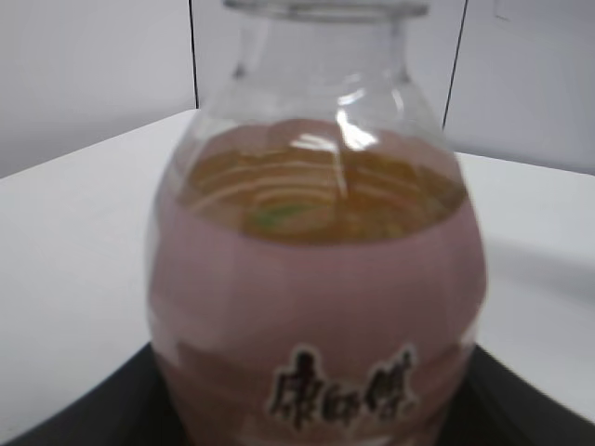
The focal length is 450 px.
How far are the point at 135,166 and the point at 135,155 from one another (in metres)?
0.03

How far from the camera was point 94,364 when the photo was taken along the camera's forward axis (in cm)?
24.0

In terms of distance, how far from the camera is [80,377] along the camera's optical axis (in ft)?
0.76

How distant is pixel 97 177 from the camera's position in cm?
42.6

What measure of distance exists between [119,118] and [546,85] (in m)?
0.50

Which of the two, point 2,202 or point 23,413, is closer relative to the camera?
point 23,413

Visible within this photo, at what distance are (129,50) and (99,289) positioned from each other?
14.90 inches

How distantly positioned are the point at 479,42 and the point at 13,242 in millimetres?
473

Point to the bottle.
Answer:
[316,279]

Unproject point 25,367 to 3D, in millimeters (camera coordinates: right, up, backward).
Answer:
(-139, -80, -232)

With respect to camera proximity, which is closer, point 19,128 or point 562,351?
point 562,351

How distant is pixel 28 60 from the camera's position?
0.47 metres

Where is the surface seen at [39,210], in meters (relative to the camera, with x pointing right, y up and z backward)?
(-0.205, 0.000, -0.362)

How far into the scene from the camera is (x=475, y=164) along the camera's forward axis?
502 millimetres

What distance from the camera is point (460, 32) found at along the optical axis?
0.50 m

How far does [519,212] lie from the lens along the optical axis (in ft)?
1.34

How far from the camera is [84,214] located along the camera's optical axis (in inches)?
14.45
